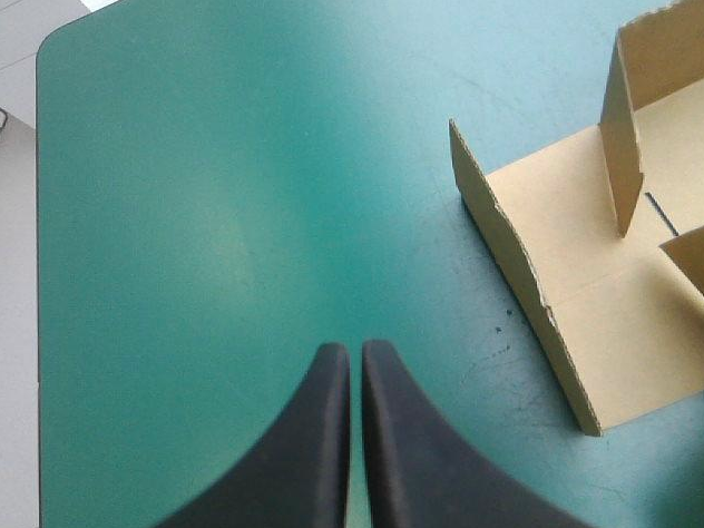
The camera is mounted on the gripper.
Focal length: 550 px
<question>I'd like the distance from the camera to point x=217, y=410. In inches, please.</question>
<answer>~15.9 inches.</answer>
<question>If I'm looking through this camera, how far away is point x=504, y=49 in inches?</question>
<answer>~16.7 inches.</answer>
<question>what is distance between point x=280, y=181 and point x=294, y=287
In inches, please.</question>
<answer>~3.7 inches.</answer>
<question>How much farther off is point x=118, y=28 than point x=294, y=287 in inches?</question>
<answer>~5.6 inches.</answer>
